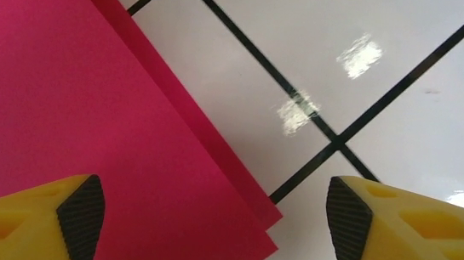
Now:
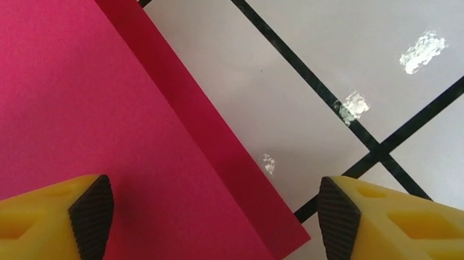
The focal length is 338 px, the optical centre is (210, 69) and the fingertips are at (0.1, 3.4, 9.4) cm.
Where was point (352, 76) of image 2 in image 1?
[311, 77]
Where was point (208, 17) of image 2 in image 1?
[191, 25]
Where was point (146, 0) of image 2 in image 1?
[134, 9]
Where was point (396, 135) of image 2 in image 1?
[351, 128]
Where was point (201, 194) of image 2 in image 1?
[194, 180]
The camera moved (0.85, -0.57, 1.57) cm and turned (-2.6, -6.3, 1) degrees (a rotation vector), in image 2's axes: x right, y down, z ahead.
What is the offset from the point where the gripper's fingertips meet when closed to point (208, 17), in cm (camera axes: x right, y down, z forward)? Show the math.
Match in image 1: (191, 25)
Lens distortion: small
Without the rotation = (191, 25) rotated by (2.6, 6.3, -1) degrees = (227, 9)
Parallax in x = 227 − 208 = 19 px
Pixels from centre = 227 − 210 = 17 px
Depth = (focal length × move right − pixels from centre × move ahead) / parallax = (338 × 0.85 − 17 × 1.57) / 19 = (287.3 − 26.69) / 19 = 260.61 / 19 = 13.7 cm
Right of the camera = (x − centre x) × depth / focal length = (208 − 210) × 13.7 / 338 = -0.1 cm
Down from the camera = (y − centre y) × depth / focal length = (17 − 69) × 13.7 / 338 = -2.1 cm
Offset = (right, down, depth) − fingertips = (-0.1, -2.1, 13.7) − (0.1, 3.4, 9.4) = (-0.2, -5.5, 4.3) cm
Between the fingers? no
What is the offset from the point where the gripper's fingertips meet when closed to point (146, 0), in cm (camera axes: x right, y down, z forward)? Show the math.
Match in image 1: (134, 9)
Lens distortion: small
Without the rotation = (134, 9) rotated by (2.6, 6.3, -1) degrees = (171, -5)
Parallax in x = 171 − 146 = 25 px
Pixels from centre = 171 − 210 = -39 px
Depth = (focal length × move right − pixels from centre × move ahead) / parallax = (338 × 0.85 − (-39) × 1.57) / 25 = (287.3 − (-61.23)) / 25 = 348.53 / 25 = 13.9 cm
Right of the camera = (x − centre x) × depth / focal length = (146 − 210) × 13.9 / 338 = -2.6 cm
Down from the camera = (y − centre y) × depth / focal length = (0 − 69) × 13.9 / 338 = -2.8 cm
Offset = (right, down, depth) − fingertips = (-2.6, -2.8, 13.9) − (0.1, 3.4, 9.4) = (-2.7, -6.2, 4.5) cm
Between the fingers? no
